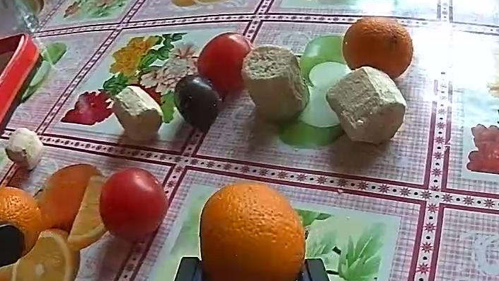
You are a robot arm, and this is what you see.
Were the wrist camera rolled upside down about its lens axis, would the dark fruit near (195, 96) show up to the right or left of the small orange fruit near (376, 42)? right
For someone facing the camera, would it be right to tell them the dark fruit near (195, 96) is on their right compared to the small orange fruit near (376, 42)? yes
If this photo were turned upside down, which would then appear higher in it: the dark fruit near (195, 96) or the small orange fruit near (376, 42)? the dark fruit
